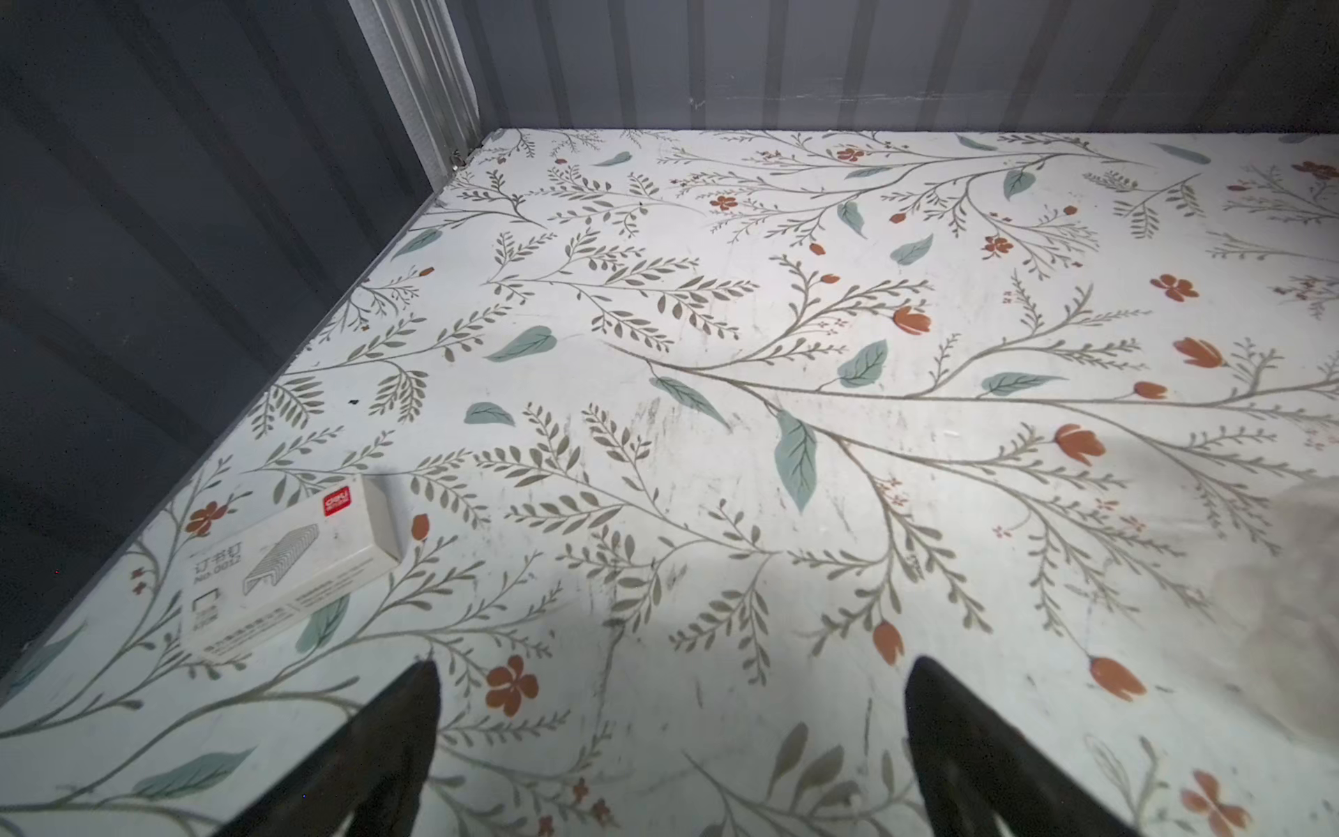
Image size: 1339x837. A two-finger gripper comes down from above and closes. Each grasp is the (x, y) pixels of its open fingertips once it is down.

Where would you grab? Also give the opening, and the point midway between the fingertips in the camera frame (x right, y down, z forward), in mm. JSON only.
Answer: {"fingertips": [[153, 644], [439, 507]], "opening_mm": 88, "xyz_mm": [-120, 47, 155]}

